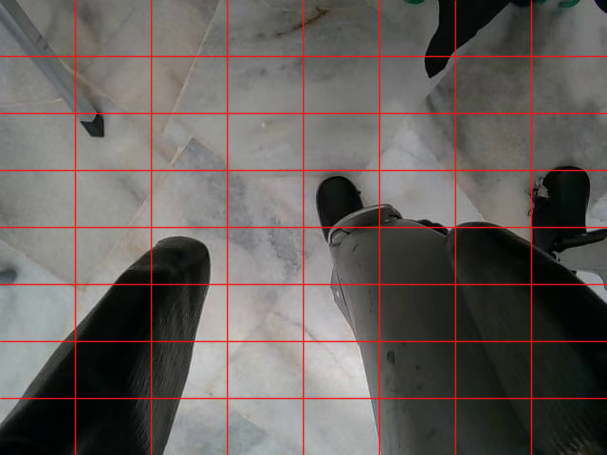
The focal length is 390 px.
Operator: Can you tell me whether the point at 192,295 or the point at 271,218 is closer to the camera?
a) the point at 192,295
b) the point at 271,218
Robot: a)
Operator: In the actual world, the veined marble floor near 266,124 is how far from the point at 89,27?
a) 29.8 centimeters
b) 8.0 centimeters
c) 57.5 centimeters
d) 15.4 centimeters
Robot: a)
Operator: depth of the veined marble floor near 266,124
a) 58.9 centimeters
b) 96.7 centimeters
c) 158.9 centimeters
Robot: a)
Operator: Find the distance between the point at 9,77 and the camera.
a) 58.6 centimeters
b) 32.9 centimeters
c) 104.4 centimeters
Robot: a)
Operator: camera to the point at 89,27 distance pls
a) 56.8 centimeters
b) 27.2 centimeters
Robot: a)
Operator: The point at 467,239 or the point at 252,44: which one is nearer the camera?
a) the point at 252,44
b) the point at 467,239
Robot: b)
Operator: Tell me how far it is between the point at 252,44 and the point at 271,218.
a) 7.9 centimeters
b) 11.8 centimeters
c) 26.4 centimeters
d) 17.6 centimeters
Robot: c)
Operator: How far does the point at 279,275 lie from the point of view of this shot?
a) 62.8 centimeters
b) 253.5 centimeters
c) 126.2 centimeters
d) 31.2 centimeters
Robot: a)
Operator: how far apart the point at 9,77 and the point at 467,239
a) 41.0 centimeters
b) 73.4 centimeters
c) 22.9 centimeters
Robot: b)
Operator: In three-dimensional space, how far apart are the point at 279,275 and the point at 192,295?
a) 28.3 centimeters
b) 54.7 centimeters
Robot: b)
